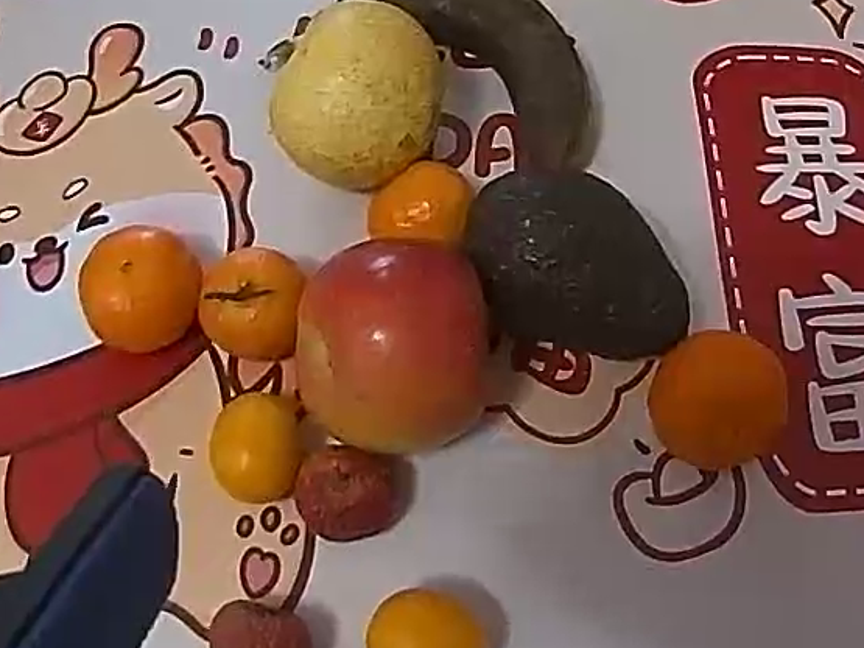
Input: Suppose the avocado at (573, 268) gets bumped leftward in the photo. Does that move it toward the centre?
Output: yes
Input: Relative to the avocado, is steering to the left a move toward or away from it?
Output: away from
